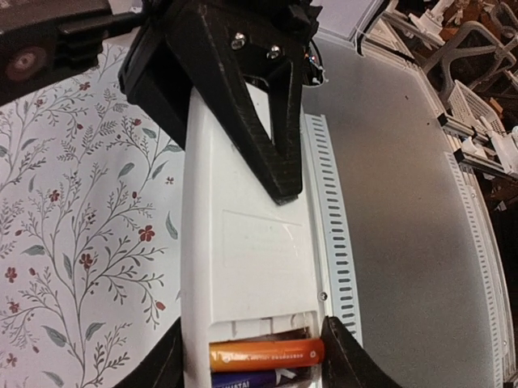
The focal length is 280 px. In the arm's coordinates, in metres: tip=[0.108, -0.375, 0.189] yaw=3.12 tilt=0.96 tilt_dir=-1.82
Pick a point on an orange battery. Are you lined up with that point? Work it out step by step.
Orange battery: at (229, 356)
Going straight down, the gripper lands at: (257, 332)
Error right in the picture ~ -0.015 m
Error up in the picture ~ -0.007 m
Picture right, in the arm's axes = (cos(yaw), sin(yaw)) = (cos(3.12), sin(3.12)) = (-1.000, 0.022)
Picture up, in the arm's axes = (-sin(yaw), cos(yaw)) = (-0.022, -1.000)
Move = error right * picture right + error up * picture up = -0.015 * (-1.000, 0.022) + (-0.007) * (-0.022, -1.000) = (0.015, 0.007) m
Goal = tip + move = (0.108, -0.375) + (0.015, 0.007) = (0.123, -0.368) m
Distance to move = sqrt(0.015**2 + 0.007**2) = 0.017 m
Lined up (within 0.02 m)? 0.017 < 0.02, so yes
